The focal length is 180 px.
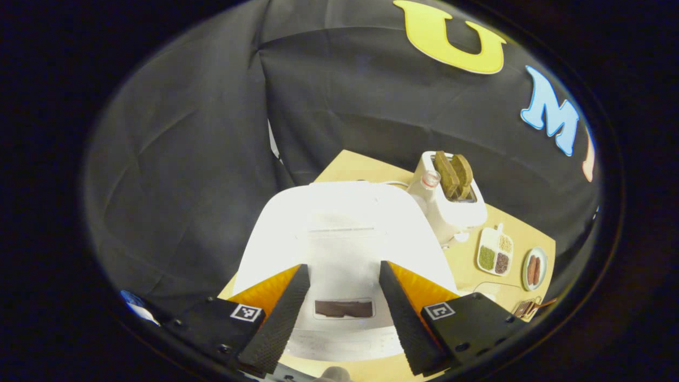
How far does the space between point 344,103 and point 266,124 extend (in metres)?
0.30

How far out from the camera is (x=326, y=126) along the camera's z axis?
1.525ft

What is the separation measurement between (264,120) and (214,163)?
242mm

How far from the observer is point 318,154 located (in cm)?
56.7

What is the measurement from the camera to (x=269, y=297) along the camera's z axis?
0.09 metres

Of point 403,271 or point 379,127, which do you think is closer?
point 403,271

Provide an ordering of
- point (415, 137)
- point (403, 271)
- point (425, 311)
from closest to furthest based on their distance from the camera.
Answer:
point (425, 311), point (403, 271), point (415, 137)

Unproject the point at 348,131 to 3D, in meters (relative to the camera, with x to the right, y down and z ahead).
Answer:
(0.024, -0.188, 0.453)

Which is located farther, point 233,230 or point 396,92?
point 233,230

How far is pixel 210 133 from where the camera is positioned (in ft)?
1.34

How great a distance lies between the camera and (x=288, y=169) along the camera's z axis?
2.192 ft

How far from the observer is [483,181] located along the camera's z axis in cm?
36.6

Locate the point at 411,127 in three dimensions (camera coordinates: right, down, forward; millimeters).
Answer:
(173, -177, 367)

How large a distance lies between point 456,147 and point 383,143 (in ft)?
0.65

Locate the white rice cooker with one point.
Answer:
(341, 235)

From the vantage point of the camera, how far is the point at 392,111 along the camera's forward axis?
1.170ft

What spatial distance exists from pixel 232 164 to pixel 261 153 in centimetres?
13.2

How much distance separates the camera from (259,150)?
61.3 centimetres
